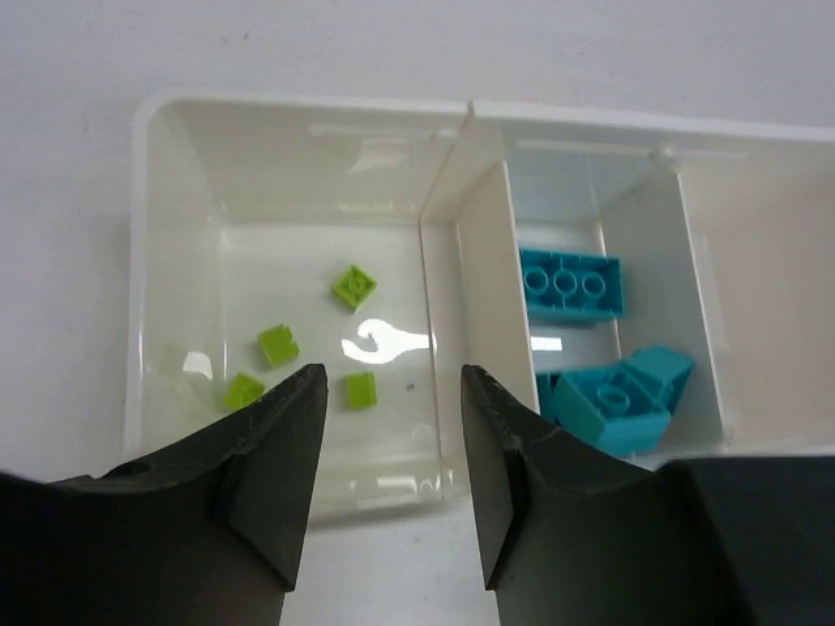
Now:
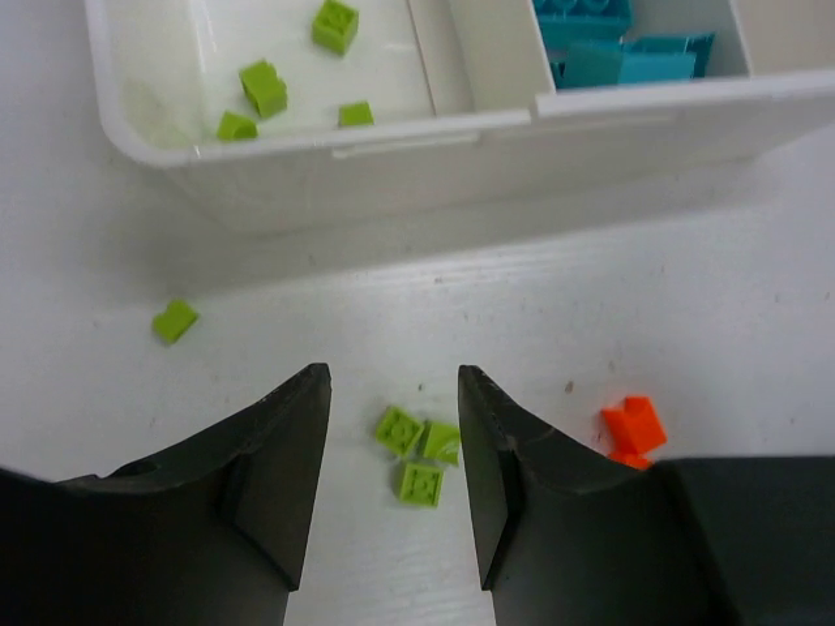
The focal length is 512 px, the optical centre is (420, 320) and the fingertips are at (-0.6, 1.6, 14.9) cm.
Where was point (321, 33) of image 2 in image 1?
[339, 296]
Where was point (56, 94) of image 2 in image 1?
[83, 335]
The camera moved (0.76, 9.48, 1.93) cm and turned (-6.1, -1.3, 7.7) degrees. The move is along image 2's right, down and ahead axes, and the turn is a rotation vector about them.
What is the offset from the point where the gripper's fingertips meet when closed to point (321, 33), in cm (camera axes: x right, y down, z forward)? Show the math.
Same point in image 1: (339, 296)
Lens distortion: small
With the camera's turn undone = (339, 296) rotated by (6.1, 1.3, -7.7) degrees = (344, 252)
Disparity in y = 252 − 33 = 219 px
Pixels from centre = 252 − 320 = -68 px
Depth = (focal length × move down − pixels from centre × move ahead) ÷ disparity = (512 × 9.48 − (-68) × 1.93) ÷ 219 = (4853.76 − (-131.24)) ÷ 219 = 4985 ÷ 219 = 22.8 cm
Right of the camera ≈ -4.4 cm
Down from the camera ≈ -13.0 cm
Offset = (right, down, depth) − fingertips = (-4.4, -13.0, 22.8) − (-0.6, 1.6, 14.9) = (-3.8, -14.6, 7.9) cm
Between the fingers? no
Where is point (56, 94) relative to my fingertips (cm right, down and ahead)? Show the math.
Same point in image 1: (83, 335)
Lens distortion: small
With the camera's turn undone = (83, 335) rotated by (6.1, 1.3, -7.7) degrees = (101, 324)
Disparity in y = 324 − 94 = 230 px
Pixels from centre = 324 − 320 = 4 px
Depth = (focal length × move down − pixels from centre × move ahead) ÷ disparity = (512 × 9.48 − 4 × 1.93) ÷ 230 = (4853.76 − 7.72) ÷ 230 = 4846.04 ÷ 230 = 21.1 cm
Right of the camera ≈ -15.2 cm
Down from the camera ≈ -9.4 cm
Offset = (right, down, depth) − fingertips = (-15.2, -9.4, 21.1) − (-0.6, 1.6, 14.9) = (-14.6, -11.0, 6.2) cm
Between the fingers? no
